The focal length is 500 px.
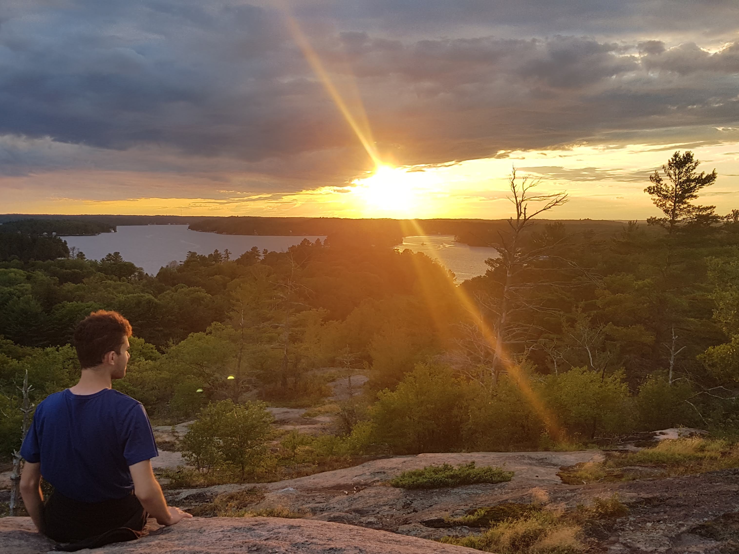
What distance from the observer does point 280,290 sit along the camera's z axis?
43250mm

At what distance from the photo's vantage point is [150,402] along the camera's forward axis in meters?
34.3

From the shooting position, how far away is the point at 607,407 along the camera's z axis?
18480 millimetres

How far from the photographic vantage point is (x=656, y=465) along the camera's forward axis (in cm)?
1212

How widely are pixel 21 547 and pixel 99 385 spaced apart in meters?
1.34

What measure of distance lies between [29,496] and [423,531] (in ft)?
18.4

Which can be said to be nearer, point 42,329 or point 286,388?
point 286,388

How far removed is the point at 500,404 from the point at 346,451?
528 cm

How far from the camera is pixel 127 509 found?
3.63 meters

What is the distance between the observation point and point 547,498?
8.72 meters

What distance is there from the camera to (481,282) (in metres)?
44.4

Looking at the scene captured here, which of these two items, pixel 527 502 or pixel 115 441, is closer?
pixel 115 441

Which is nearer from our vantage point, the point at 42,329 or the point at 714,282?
the point at 714,282

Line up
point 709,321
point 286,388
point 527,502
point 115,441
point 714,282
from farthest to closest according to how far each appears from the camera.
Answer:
point 286,388, point 709,321, point 714,282, point 527,502, point 115,441

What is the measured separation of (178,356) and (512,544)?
30.4 meters

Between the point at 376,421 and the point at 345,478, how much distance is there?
5.63 metres

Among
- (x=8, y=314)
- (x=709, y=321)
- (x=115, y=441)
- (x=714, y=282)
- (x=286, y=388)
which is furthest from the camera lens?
(x=8, y=314)

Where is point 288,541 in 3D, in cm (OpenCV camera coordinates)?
(-65, 212, 398)

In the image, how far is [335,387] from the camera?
3987 cm

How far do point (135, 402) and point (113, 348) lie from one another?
1.34ft

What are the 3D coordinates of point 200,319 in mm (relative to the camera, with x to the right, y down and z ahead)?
(-20394, 5159, 59045)

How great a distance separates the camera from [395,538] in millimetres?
4799

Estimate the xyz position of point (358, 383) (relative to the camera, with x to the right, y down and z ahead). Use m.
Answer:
(-0.96, 8.58, 40.27)
